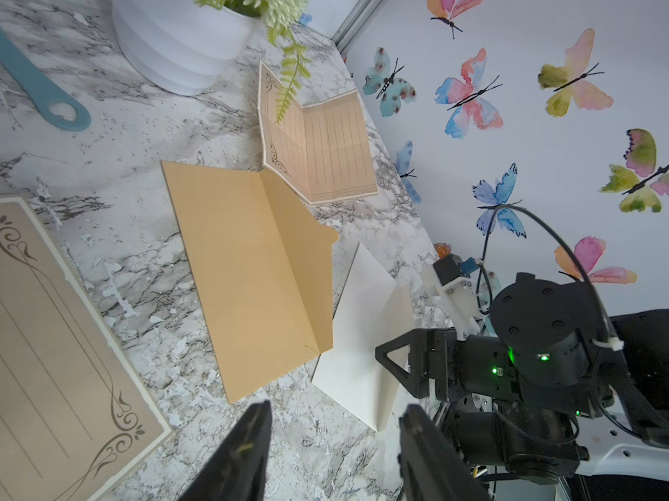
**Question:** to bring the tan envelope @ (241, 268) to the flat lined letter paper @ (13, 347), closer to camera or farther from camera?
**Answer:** closer

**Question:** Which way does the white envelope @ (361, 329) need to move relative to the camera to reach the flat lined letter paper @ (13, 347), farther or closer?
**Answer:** closer

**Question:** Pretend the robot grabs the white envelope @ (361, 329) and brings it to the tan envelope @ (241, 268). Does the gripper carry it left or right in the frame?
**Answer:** left

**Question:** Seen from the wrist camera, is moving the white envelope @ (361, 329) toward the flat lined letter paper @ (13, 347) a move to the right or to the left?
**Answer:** left

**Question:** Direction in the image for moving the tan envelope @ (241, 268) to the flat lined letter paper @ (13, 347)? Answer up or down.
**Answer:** down

